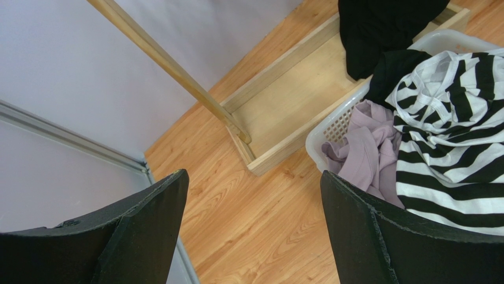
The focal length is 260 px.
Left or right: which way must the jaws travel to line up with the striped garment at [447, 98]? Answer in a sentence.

With respect to the fingers, the striped garment at [447, 98] is located on the right.

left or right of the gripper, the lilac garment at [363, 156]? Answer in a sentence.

From the hand's current position, the lilac garment at [363, 156] is to the right.

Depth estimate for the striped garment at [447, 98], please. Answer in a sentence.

The striped garment at [447, 98] is at a depth of 0.393 m.

